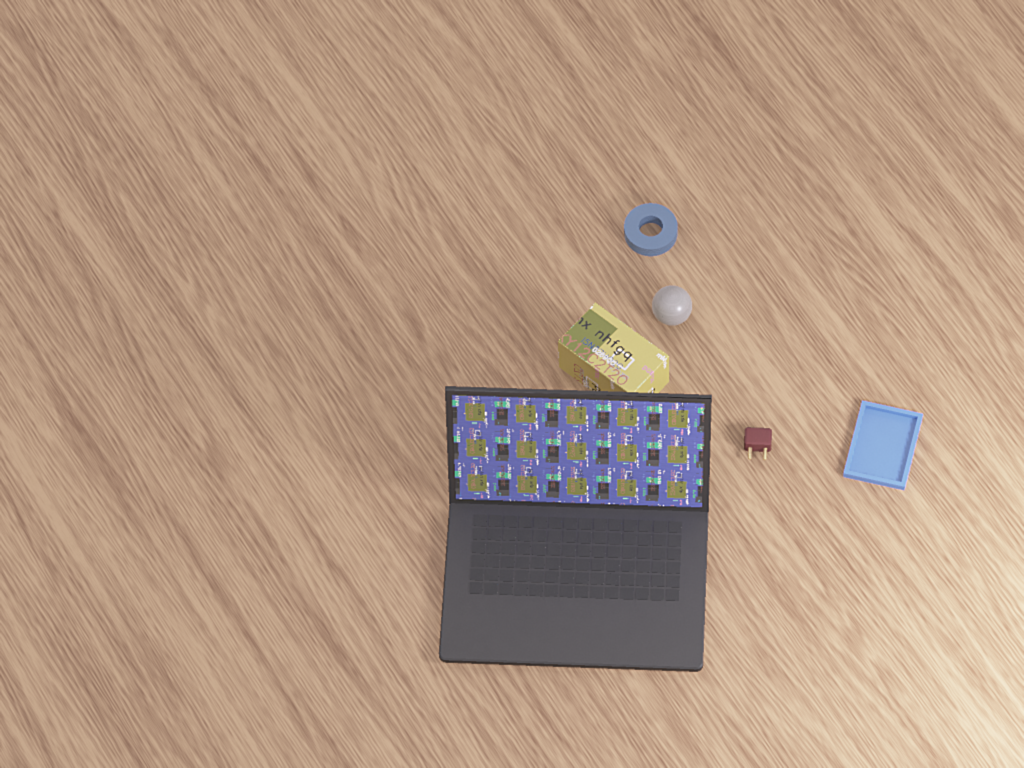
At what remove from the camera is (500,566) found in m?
5.01

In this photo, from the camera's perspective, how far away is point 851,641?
195.08 inches

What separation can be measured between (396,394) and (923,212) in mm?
740

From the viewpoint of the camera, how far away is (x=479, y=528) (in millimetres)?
5033

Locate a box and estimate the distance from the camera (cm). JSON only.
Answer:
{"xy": [611, 355], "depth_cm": 508.1}

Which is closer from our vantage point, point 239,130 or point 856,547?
point 856,547

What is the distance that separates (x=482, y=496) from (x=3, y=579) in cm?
61.6

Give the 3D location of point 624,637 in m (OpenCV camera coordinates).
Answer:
(0.140, 0.316, 4.955)

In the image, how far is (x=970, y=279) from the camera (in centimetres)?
519.8

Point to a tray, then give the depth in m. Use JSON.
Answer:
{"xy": [883, 445], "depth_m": 5.082}

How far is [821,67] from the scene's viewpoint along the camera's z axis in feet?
17.59

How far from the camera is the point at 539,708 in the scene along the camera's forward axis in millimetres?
4926

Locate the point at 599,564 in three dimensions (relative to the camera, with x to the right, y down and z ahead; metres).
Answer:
(0.110, 0.227, 5.003)

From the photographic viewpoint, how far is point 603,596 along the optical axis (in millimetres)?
4983

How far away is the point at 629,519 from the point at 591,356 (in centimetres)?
21.7

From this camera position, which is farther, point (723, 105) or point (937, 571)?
point (723, 105)

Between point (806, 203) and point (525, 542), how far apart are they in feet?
2.04

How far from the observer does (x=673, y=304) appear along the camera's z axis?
5.14m
